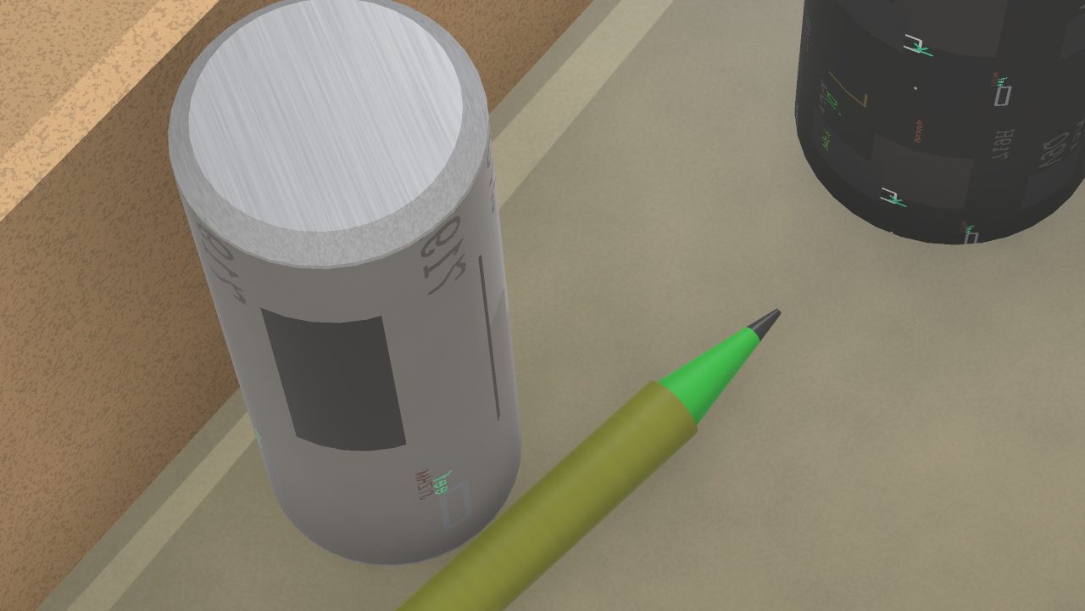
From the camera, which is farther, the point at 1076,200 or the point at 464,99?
the point at 1076,200

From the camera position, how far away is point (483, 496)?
0.519 meters

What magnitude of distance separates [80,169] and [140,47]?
2.3cm

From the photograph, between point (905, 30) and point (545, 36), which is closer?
point (905, 30)

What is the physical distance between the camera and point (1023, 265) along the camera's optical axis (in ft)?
1.838

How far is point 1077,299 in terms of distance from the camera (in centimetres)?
55.6

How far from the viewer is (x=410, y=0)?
0.517 m

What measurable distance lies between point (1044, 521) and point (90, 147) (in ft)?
0.695

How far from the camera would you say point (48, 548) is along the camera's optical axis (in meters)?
0.520

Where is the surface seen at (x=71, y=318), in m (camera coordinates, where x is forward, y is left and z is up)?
(0.474, 0.086, -0.002)

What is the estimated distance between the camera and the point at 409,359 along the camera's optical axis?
17.78 inches

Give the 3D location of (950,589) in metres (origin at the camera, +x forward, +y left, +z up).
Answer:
(0.526, -0.082, -0.057)

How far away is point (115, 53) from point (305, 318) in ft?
0.194

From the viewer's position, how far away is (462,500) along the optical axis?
1.680ft

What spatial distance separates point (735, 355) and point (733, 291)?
2.3 centimetres

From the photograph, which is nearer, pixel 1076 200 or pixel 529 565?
pixel 529 565

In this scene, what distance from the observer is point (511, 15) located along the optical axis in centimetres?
56.3

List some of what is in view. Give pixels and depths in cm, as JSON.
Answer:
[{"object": "can", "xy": [357, 269], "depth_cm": 41.9}]
